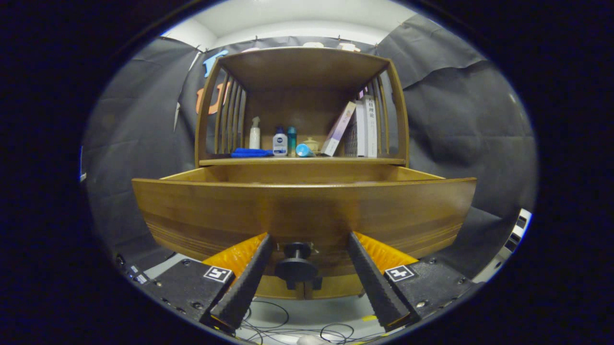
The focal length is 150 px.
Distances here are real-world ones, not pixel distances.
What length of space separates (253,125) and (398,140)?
573 millimetres

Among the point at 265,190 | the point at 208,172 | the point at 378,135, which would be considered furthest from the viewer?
the point at 378,135

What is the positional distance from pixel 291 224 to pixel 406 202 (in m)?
0.118

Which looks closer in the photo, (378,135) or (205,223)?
(205,223)

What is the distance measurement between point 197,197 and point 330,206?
132 millimetres

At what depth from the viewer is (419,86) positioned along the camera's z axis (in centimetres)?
64.6

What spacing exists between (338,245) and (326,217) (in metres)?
0.045

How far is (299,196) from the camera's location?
0.128 meters

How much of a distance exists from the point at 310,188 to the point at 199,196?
0.113 metres

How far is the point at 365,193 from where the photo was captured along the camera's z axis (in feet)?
0.427

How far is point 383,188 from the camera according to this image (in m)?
0.130

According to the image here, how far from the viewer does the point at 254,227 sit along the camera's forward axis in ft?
0.439

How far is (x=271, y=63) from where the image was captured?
0.378 m

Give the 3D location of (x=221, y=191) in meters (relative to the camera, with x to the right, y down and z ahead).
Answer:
(-0.082, 0.018, 0.123)

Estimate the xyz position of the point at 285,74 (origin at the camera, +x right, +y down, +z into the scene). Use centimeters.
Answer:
(-10.1, -44.7, 46.5)

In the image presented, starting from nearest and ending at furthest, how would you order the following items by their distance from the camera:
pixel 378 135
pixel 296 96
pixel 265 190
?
pixel 265 190 < pixel 378 135 < pixel 296 96

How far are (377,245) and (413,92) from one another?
114.6 cm

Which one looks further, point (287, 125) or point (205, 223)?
point (287, 125)

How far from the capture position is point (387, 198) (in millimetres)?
133

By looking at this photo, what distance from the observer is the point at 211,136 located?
0.890 metres

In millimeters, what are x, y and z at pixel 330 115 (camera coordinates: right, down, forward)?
(86, -312, 656)

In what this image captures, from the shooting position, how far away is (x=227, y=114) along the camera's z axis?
47.3 centimetres

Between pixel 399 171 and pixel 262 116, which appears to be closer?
pixel 399 171
